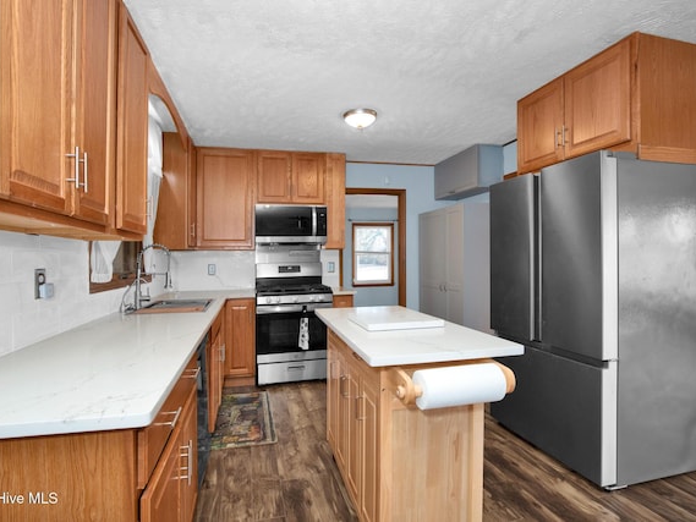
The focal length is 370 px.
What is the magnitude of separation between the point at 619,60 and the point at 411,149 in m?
2.16

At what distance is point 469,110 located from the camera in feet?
9.88

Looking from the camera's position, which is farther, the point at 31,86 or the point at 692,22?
the point at 692,22

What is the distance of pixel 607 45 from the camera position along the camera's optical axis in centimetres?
210

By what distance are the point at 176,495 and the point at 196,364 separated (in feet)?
1.84

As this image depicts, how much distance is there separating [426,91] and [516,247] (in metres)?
1.24

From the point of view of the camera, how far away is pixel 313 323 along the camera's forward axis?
3.69m

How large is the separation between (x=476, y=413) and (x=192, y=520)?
1.35 m

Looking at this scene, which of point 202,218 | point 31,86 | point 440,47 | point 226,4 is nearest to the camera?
point 31,86

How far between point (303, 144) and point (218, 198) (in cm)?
105

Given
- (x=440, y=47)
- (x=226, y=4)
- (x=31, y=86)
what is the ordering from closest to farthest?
(x=31, y=86) → (x=226, y=4) → (x=440, y=47)

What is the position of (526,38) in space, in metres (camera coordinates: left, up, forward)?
(-0.94, 1.18, 2.01)

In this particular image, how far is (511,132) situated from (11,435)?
393 cm

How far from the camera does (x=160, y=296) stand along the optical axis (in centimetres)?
343

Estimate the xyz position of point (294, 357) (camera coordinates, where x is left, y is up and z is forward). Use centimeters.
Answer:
(53, -95, 365)

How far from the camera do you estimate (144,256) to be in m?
3.08

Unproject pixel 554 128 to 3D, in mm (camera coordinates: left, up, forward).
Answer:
(-1336, 856, 2465)

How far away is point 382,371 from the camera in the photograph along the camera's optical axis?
4.79ft

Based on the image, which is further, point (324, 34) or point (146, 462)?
point (324, 34)

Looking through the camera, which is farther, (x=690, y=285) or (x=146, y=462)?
(x=690, y=285)

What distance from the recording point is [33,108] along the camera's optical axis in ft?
2.97

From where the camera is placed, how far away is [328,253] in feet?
14.6

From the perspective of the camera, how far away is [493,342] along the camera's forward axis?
156 centimetres
